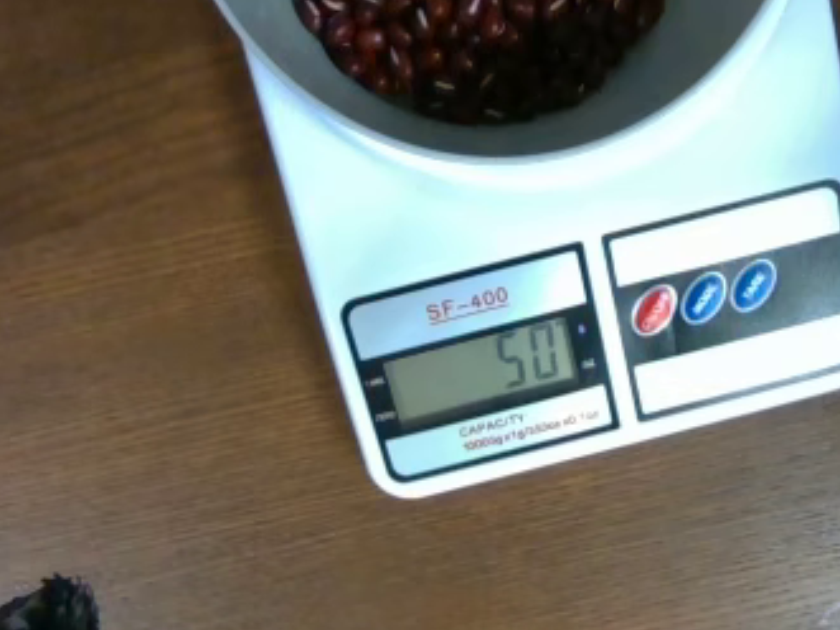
Picture this frame reflected across its vertical center line. On which side of the red button at [658, 306], left or right, does the display at [516, 361] land?
Right.

Which way should the camera turn, left or right, for the red button at [658, 306] to leave the frame before whatever is at the centre of the current view does?
Left.

